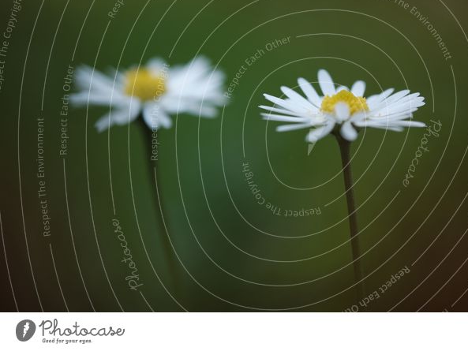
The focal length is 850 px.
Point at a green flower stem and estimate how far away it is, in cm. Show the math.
Pixel: (352, 214)
Edge pixels: (338, 132), (361, 299)
Span in the image = √((361 − 338)² + (299 − 132)²) = 169 px
Real span ≈ 2.5 cm
Depth = focal length × real span ÷ span in the image = 850 × 2.5 ÷ 169 = 12.6 cm
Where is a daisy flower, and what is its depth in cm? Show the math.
Pixel: (342, 128)
Edge pixels: (323, 69), (363, 296)
Span in the image = √((363 − 323)² + (296 − 69)²) = 230 px
Real span ≈ 3.3 cm
Depth = focal length × real span ÷ span in the image = 850 × 3.3 ÷ 230 = 12.2 cm
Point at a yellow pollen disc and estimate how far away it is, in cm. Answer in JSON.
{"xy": [346, 99], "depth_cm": 12.0}
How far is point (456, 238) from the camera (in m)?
0.129
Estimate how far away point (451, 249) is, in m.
0.129
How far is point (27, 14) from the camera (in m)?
0.127
